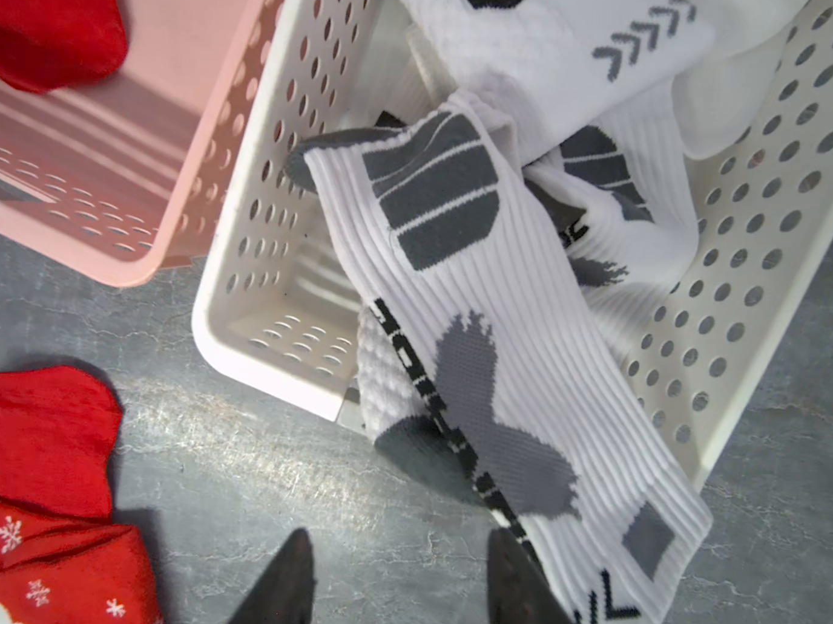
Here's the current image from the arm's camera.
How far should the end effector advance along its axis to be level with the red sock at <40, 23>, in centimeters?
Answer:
18.6 cm
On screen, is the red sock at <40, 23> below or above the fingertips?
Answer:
above
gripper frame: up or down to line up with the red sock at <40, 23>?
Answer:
up
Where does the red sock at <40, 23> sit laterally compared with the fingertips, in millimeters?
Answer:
left: 185 mm
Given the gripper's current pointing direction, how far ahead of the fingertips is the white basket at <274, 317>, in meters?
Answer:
0.122 m
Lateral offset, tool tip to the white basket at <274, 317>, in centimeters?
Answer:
left: 6.3 cm
